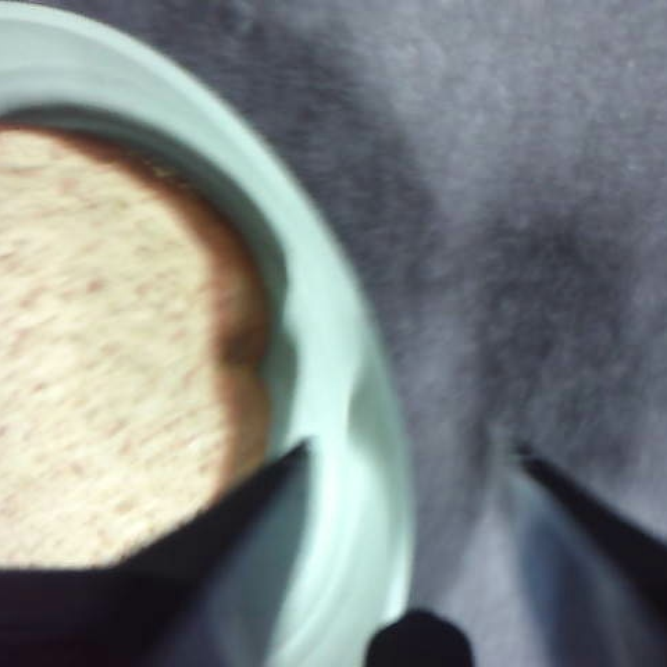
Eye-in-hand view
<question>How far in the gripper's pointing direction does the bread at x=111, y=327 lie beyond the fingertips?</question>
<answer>1.7 cm or so.</answer>
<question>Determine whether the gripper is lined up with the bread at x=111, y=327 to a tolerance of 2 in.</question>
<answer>no</answer>
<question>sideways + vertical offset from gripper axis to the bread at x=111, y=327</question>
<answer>It's 6.7 cm left and 2.2 cm up in the gripper's frame.</answer>
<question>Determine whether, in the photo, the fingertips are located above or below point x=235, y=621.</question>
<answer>The fingertips appear above point x=235, y=621 in the photo.</answer>
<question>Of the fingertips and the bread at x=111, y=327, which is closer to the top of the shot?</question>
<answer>The bread at x=111, y=327 is nearer the top of the shot than the fingertips.</answer>
